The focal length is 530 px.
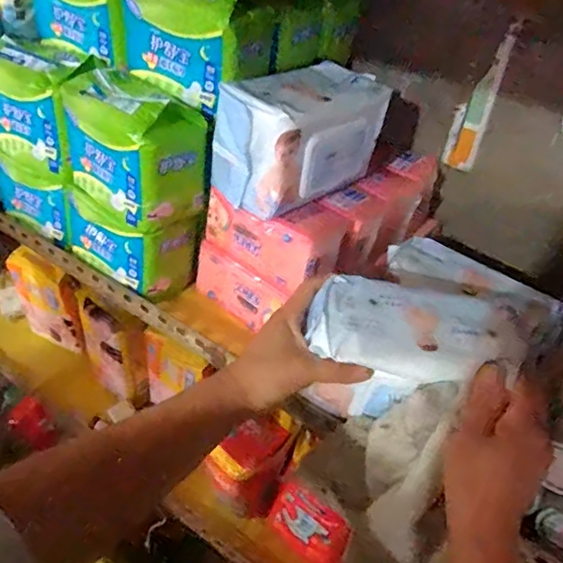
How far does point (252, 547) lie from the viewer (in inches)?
31.15

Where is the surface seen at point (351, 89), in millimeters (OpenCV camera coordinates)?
(67, -184, 504)

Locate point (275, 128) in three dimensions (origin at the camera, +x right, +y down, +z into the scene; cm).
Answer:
(-0.5, -12.3, 42.1)

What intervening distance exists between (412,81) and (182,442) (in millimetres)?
461

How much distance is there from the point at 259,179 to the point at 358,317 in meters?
0.149

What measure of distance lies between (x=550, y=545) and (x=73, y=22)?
25.46 inches

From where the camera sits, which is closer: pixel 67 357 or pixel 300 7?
pixel 300 7

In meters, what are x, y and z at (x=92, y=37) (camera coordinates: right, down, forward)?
(-0.195, -0.251, 0.541)

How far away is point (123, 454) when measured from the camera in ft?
1.199

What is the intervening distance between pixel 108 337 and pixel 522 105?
0.658m

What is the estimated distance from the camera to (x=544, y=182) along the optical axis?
0.569m

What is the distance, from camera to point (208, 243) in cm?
54.7

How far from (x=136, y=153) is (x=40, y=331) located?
2.326 ft

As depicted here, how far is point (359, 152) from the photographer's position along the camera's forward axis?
516 millimetres

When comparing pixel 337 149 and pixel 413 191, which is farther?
pixel 413 191

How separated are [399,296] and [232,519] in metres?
0.539

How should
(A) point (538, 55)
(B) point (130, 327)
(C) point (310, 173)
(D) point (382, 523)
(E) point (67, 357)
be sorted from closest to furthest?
1. (D) point (382, 523)
2. (C) point (310, 173)
3. (A) point (538, 55)
4. (B) point (130, 327)
5. (E) point (67, 357)

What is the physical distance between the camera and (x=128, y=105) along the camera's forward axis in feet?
1.481

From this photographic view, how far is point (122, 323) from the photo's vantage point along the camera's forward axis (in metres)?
0.818

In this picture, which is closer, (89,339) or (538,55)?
(538,55)

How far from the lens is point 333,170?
493 millimetres

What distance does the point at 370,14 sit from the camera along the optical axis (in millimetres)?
564

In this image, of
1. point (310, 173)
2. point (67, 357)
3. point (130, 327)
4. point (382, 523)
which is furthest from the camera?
point (67, 357)
